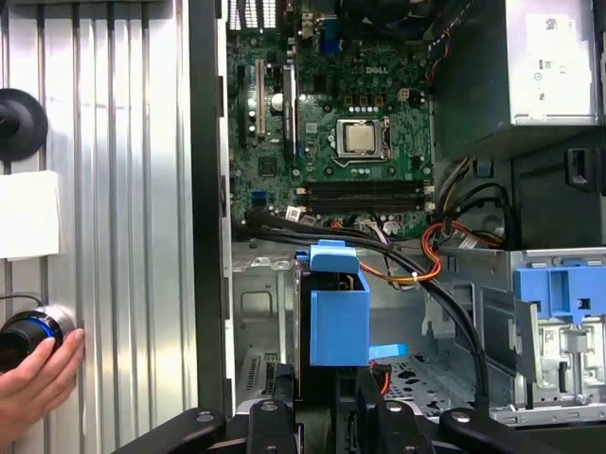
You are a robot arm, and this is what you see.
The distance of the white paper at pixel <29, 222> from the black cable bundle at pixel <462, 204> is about 51 cm.
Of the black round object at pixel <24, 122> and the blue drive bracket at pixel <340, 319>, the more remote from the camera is the black round object.
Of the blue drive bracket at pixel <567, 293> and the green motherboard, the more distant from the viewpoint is the green motherboard.
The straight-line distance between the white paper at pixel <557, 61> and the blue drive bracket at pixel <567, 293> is 19 cm.
